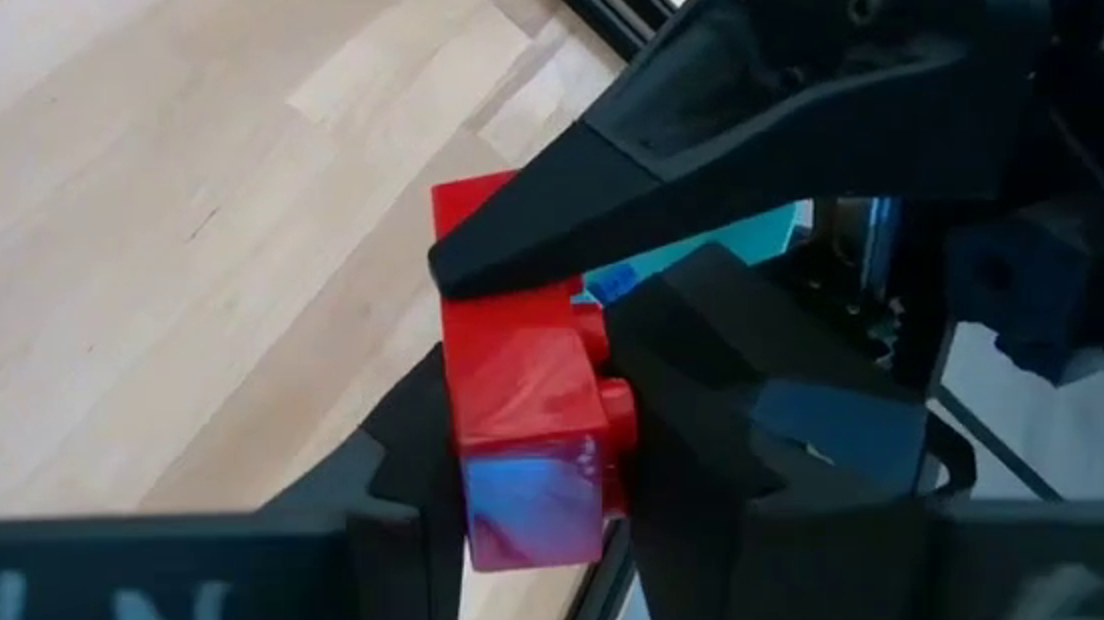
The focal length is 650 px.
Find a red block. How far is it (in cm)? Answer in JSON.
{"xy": [543, 419], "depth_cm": 8.3}
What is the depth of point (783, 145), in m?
0.095
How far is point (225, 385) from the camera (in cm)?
35.2
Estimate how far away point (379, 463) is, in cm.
6.6
